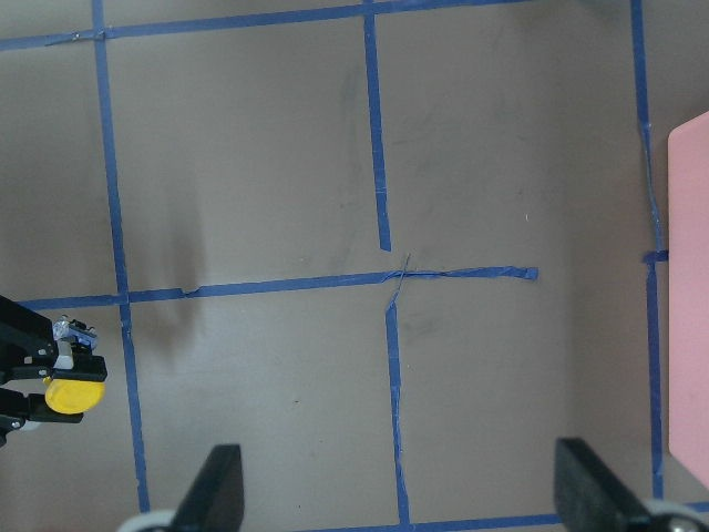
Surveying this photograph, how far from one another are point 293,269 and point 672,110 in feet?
1.194

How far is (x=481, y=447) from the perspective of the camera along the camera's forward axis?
47.2 cm

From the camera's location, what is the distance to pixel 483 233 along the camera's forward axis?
1.509 ft

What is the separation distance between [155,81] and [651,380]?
52.2cm

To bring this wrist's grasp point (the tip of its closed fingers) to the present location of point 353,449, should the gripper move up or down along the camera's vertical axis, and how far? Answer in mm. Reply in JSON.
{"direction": "down", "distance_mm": 110}

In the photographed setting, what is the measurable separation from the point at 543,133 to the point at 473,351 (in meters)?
0.204

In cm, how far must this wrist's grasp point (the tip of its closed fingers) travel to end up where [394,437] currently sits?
32.9

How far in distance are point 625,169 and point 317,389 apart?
33.9cm

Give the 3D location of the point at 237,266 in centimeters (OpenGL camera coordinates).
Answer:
(-10.7, 0.1, -46.5)

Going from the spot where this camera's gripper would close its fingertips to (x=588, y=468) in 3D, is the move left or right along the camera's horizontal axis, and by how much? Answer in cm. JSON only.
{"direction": "right", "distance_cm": 4.5}

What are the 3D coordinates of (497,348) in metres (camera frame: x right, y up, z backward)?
(0.129, -0.073, -0.466)

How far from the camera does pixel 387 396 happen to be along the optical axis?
0.471 metres

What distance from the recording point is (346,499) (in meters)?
0.478

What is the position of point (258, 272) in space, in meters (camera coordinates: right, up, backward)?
(-0.088, -0.004, -0.465)

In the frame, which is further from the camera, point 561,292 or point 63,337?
point 561,292

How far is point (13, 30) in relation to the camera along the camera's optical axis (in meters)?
0.456

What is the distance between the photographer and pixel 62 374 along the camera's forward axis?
1.201 ft

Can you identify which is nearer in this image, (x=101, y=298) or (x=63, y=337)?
(x=63, y=337)

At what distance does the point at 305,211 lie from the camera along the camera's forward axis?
461 mm

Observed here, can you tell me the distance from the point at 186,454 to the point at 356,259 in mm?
240

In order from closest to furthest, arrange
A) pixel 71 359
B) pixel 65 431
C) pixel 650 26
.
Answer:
1. pixel 71 359
2. pixel 650 26
3. pixel 65 431

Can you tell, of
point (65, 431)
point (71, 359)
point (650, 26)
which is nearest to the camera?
point (71, 359)

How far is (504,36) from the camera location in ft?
1.472

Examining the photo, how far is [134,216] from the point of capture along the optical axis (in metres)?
0.464

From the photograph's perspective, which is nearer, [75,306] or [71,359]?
[71,359]

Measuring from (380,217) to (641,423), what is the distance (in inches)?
11.98

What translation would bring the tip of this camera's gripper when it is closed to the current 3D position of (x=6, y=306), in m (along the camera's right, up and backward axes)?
(-0.240, 0.033, -0.174)
